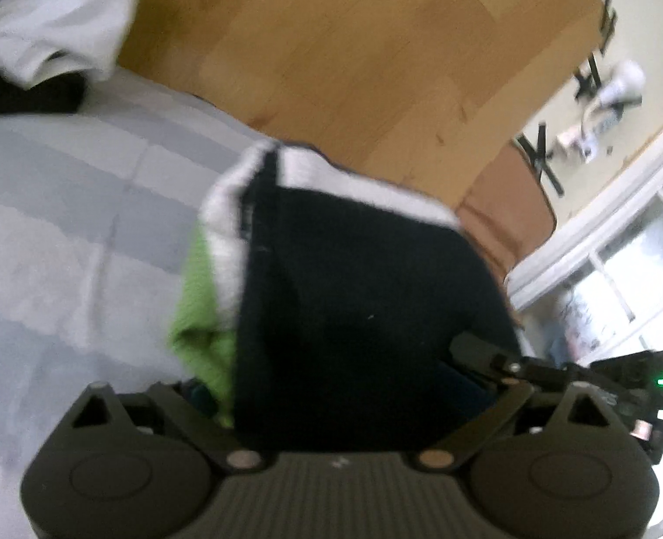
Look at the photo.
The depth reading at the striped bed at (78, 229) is one hundred forty millimetres.
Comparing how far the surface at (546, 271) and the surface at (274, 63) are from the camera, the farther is the surface at (546, 271).
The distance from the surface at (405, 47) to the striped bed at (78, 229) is four hundred sixteen millimetres.
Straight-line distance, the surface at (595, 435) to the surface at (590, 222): eight hundred twenty-four millimetres.
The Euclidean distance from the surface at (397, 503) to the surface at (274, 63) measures four hundred thirty-one millimetres.
